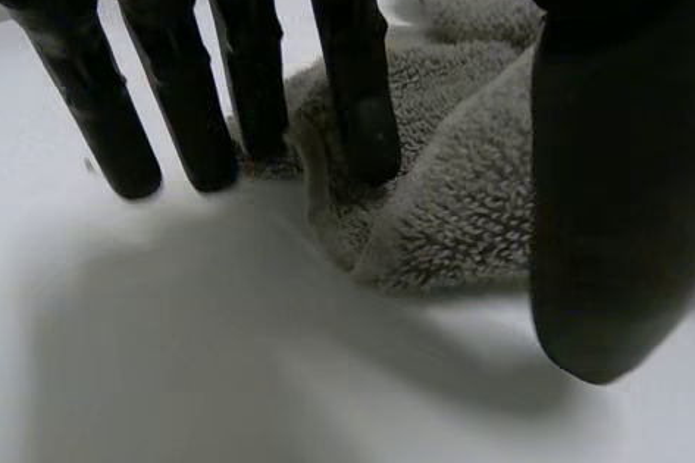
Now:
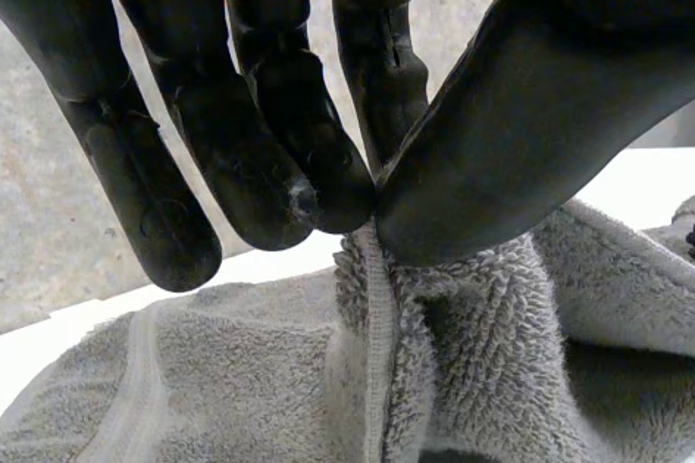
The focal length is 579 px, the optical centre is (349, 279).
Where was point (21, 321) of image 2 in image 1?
out of view
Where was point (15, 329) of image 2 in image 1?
out of view
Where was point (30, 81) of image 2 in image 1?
out of view
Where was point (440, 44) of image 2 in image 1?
out of view
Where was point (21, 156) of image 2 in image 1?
out of view
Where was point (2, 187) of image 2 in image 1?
out of view
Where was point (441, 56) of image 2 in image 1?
out of view
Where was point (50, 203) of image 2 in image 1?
out of view
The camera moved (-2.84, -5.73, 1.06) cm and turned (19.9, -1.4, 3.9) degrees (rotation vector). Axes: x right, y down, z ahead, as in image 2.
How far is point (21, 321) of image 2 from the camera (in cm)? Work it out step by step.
In image 1: out of view, so can't triangulate
Depth ≈ 55.7 cm
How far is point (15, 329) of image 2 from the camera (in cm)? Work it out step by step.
In image 1: out of view, so can't triangulate
Depth ≈ 55.4 cm
